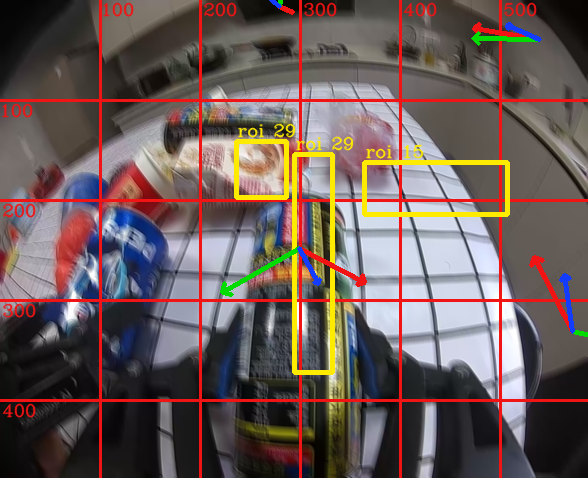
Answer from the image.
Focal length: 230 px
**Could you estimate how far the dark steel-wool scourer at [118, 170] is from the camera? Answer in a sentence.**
The range from the camera to the dark steel-wool scourer at [118, 170] is 0.188 meters.

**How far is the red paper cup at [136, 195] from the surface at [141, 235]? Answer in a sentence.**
As the crow flies, the red paper cup at [136, 195] to the surface at [141, 235] is 0.060 meters.

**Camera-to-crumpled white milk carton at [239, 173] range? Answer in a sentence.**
The distance from the camera to the crumpled white milk carton at [239, 173] is 0.157 meters.

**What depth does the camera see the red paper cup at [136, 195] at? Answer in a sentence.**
The red paper cup at [136, 195] lies at roughly 0.154 meters from the camera.

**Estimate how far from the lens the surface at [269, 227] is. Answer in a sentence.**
From where the picture was taken, the surface at [269, 227] is about 0.106 meters away.

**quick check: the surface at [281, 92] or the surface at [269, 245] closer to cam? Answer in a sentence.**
The surface at [281, 92] and the surface at [269, 245] differ in depth, and the closer of them is the surface at [269, 245].

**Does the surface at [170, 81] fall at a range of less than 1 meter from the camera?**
no

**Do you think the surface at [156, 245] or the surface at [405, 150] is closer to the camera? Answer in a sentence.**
Comparing the surface at [156, 245] with the surface at [405, 150], the nearer to the camera is the surface at [156, 245].

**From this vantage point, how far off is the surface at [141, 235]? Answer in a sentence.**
Looking through the camera, the surface at [141, 235] is about 0.123 meters away.

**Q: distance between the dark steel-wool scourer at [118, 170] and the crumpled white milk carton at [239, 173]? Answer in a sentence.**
The 3D distance between the dark steel-wool scourer at [118, 170] and the crumpled white milk carton at [239, 173] comes to 0.169 meters.

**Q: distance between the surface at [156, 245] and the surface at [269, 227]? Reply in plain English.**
Straight-line distance, the surface at [156, 245] to the surface at [269, 227]: 0.089 meters.

